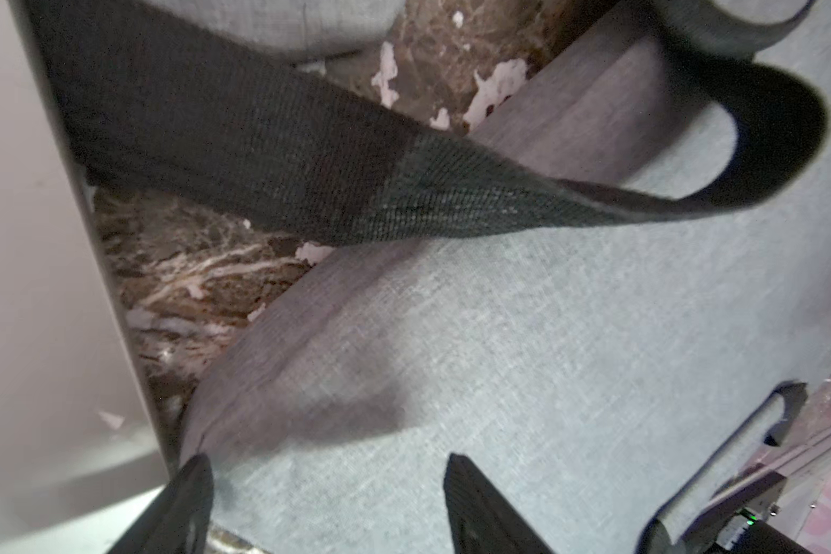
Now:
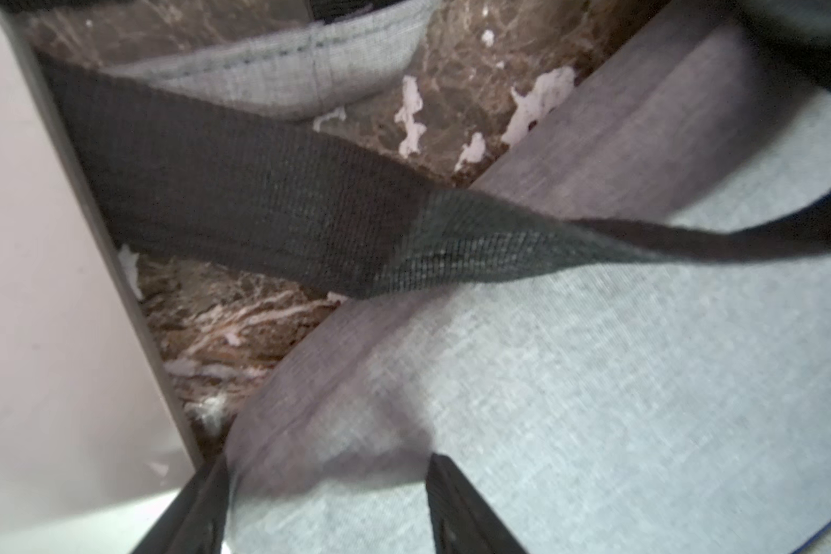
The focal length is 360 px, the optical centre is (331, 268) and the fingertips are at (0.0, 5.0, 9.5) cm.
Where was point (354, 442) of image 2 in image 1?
[323, 399]
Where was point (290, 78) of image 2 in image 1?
[279, 16]
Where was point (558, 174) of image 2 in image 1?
[510, 154]
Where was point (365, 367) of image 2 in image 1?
[335, 324]
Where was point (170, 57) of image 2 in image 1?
out of view
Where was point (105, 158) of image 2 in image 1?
[76, 65]
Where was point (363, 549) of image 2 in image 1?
[325, 506]
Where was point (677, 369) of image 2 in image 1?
[597, 334]
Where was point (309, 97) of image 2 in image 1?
[296, 40]
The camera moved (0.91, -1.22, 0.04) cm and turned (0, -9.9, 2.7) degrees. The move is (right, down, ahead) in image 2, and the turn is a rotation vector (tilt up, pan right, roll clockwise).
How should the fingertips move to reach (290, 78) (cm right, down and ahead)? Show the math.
In image 1: (279, 16)
Lens distortion: small
Without the rotation = (279, 16) rotated by (0, 9.9, -2.7) degrees = (330, 20)
Parallax in y = 20 - 78 = -58 px
Pixels from centre = 20 - 268 = -248 px
Depth = (focal length * move down - pixels from centre * move ahead) / parallax = (360 * (-1.22) - (-248) * 0.04) / (-58) = (-439.2 - (-9.92)) / (-58) = -429.28 / (-58) = 7.4 cm
Right of the camera: about -0.8 cm
Down from the camera: about -3.7 cm
Offset = (right, down, depth) - fingertips = (-0.8, -3.7, 7.4) - (0.0, 5.0, 9.5) = (-0.8, -8.7, -2.1) cm
Would the fingertips close on that exact spot? no
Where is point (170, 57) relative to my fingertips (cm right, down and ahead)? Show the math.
In image 1: out of view, so can't triangulate
Depth by eye: about 7.6 cm
Right of the camera: about -3.4 cm
Down from the camera: about -4.2 cm
Offset = (right, down, depth) - fingertips = (-3.4, -4.2, 7.6) - (0.0, 5.0, 9.5) = (-3.4, -9.2, -1.9) cm
Would the fingertips close on that exact spot? no
